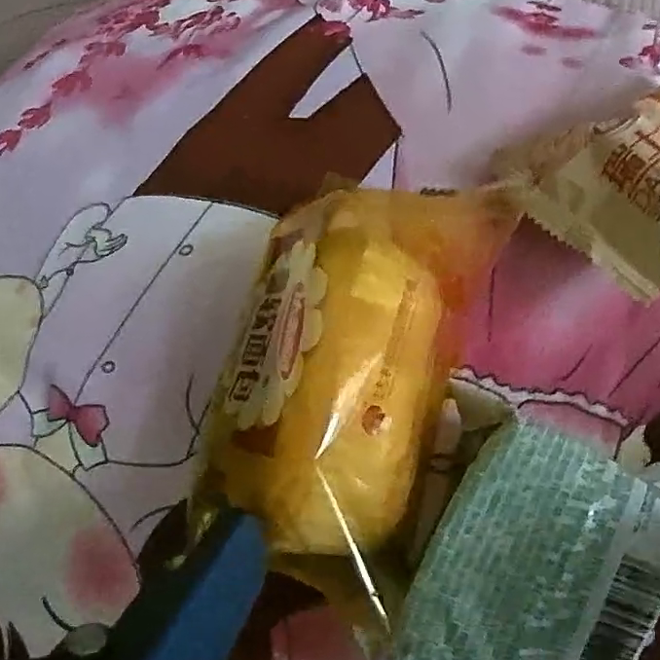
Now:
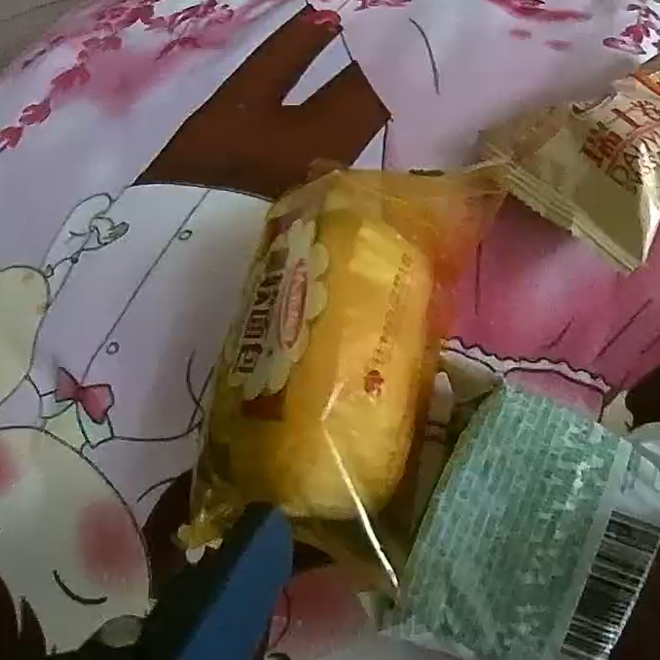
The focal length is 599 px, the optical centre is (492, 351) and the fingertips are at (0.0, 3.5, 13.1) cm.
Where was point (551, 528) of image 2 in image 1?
[559, 570]
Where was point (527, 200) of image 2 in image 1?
[544, 223]
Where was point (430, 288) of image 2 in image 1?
[439, 314]
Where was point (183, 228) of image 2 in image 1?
[183, 243]
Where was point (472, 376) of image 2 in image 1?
[482, 405]
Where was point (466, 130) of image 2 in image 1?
[480, 149]
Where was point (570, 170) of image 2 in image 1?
[589, 194]
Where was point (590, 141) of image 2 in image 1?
[611, 164]
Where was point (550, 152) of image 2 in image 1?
[569, 174]
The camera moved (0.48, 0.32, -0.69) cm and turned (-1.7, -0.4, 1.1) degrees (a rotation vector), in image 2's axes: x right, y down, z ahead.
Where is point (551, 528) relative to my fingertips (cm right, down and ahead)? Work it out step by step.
In image 1: (559, 570)
Lens distortion: too large to triangulate
Estimated depth ≈ 12.1 cm
Right of the camera = (x − centre x) × depth / focal length = (551 − 492) × 12.1 / 599 = 1.2 cm
Down from the camera = (y − centre y) × depth / focal length = (528 − 351) × 12.1 / 599 = 3.6 cm
Offset = (right, down, depth) − fingertips = (1.2, 3.6, 12.1) − (0.0, 3.5, 13.1) = (1.2, 0.1, -1.0) cm
Between the fingers? yes
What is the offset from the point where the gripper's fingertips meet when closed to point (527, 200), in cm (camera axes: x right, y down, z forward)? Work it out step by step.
In image 1: (544, 223)
Lens distortion: small
With the camera's turn undone = (544, 223) rotated by (1.7, 0.4, -1.1) degrees = (546, 203)
Disparity in x = 546 − 527 = 19 px
Pixels from centre = 546 − 492 = 54 px
Depth = (focal length × move right − pixels from centre × move ahead) / disparity = (599 × 0.48 − 54 × (-0.69)) / 19 = (287.52 − (-37.26)) / 19 = 324.78 / 19 = 17.1 cm
Right of the camera = (x − centre x) × depth / focal length = (527 − 492) × 17.1 / 599 = 1.0 cm
Down from the camera = (y − centre y) × depth / focal length = (200 − 351) × 17.1 / 599 = -4.3 cm
Offset = (right, down, depth) − fingertips = (1.0, -4.3, 17.1) − (0.0, 3.5, 13.1) = (1.0, -7.8, 4.0) cm
Between the fingers? no
